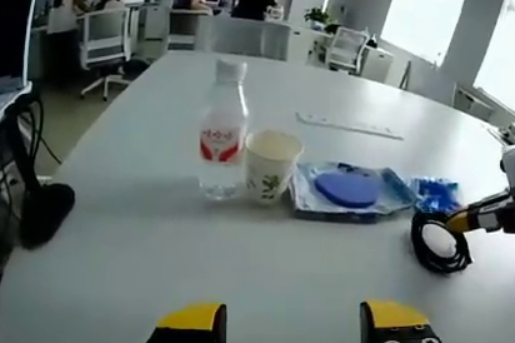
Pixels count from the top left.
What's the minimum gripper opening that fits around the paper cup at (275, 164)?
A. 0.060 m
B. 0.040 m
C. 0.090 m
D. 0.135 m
A.
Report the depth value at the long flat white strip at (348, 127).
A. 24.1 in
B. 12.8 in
A.
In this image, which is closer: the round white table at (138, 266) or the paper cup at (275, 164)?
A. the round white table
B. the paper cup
A.
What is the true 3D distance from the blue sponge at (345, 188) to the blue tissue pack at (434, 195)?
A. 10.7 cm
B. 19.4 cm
B.
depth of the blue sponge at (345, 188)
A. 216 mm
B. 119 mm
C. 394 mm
C.
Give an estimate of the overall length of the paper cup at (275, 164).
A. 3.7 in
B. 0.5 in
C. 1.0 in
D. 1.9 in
A.
